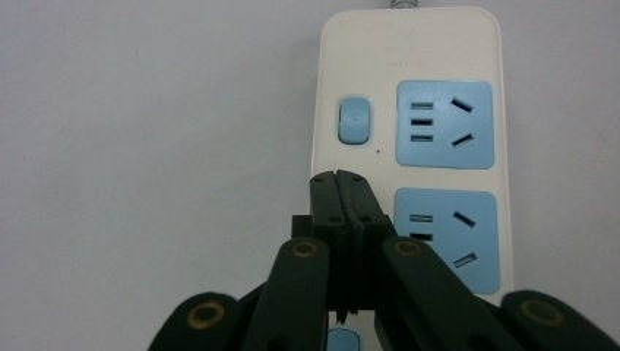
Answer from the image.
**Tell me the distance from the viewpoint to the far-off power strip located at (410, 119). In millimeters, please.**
119 millimeters

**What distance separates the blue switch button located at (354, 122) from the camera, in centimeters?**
12.0 centimeters

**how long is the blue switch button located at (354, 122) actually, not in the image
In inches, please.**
0.7 inches

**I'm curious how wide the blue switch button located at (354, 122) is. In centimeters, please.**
1.1 centimeters

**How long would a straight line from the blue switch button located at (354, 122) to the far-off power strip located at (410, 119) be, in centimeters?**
2.1 centimeters

